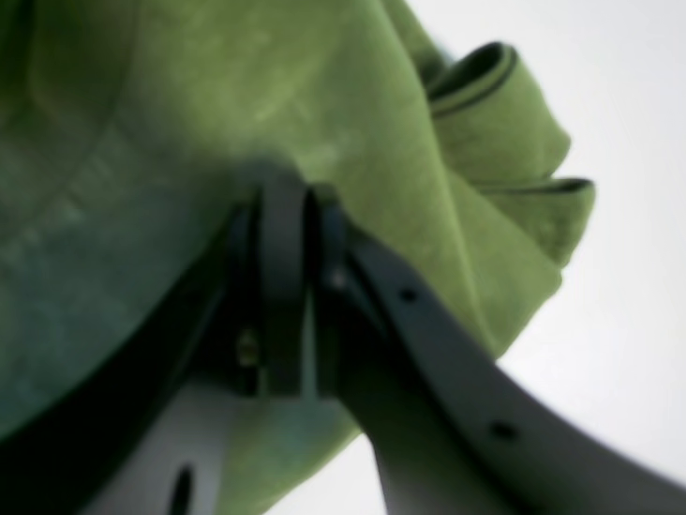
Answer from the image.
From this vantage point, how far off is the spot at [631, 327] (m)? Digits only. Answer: 0.183
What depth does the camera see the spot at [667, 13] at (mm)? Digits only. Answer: 161
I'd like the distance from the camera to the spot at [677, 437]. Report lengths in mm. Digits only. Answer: 195
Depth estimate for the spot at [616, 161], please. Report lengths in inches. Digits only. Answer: 6.6
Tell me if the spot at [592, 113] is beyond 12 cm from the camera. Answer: yes
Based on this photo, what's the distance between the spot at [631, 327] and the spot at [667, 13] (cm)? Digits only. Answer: 10.0
